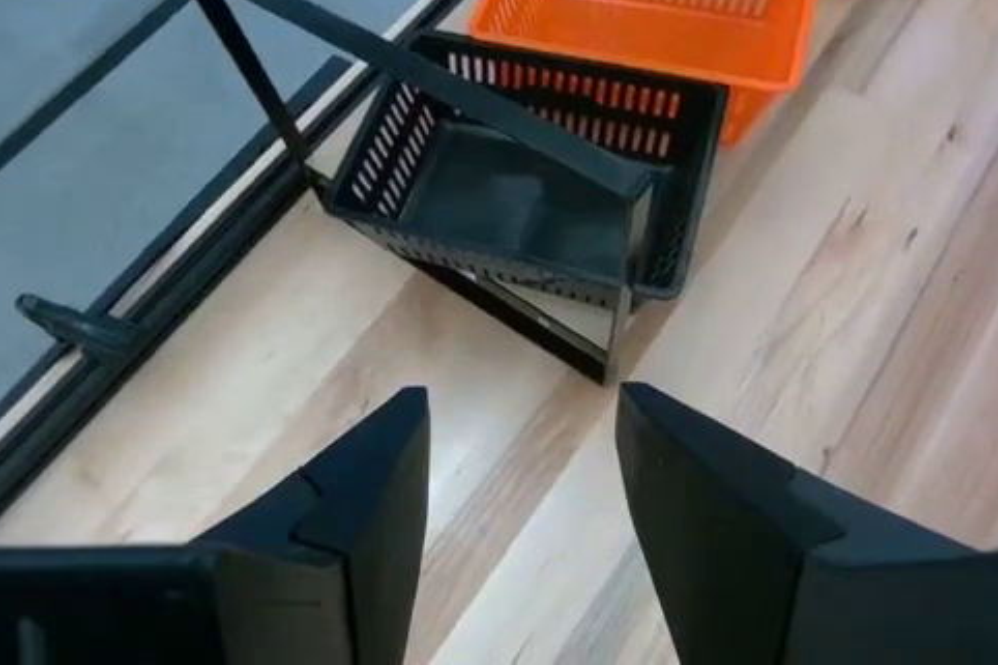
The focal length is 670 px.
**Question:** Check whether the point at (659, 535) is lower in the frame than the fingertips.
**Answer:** yep

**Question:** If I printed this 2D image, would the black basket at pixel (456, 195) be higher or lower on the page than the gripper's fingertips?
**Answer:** higher

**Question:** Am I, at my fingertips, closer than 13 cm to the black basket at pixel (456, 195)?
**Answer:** nope

